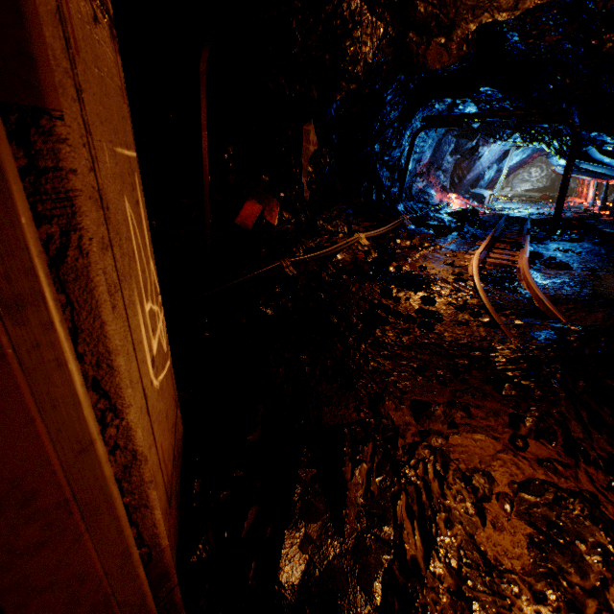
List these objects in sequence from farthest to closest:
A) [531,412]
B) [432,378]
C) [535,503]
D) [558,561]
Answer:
1. [432,378]
2. [531,412]
3. [535,503]
4. [558,561]

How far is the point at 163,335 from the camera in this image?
6.12ft

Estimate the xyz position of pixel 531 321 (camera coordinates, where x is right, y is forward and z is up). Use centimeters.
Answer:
(290, 397, -19)

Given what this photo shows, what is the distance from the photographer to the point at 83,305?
27.7 inches

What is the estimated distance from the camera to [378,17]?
4672 millimetres

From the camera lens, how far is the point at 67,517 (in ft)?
2.44

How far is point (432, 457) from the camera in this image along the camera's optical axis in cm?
204

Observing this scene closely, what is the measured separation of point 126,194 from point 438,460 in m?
2.30

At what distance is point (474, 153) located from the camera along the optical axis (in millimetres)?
17891

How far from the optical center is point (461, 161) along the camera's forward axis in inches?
742

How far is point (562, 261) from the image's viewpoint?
6.49 meters

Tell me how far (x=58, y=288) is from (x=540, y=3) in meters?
7.78

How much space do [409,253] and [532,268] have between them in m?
2.49

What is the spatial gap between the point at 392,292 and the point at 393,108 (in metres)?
7.72

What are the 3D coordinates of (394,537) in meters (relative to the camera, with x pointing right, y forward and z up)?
(0.45, 1.57, -1.18)

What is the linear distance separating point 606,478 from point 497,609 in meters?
1.30

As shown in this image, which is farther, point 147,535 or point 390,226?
point 390,226

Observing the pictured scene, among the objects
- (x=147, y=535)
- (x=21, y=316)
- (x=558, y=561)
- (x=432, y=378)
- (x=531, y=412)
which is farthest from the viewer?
(x=432, y=378)

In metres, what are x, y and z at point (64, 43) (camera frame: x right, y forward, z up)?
(-0.60, 0.76, 0.66)

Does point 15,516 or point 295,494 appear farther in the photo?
point 295,494

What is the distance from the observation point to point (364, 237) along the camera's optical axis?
755 centimetres

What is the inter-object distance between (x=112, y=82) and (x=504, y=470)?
116 inches

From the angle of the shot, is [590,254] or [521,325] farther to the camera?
[590,254]
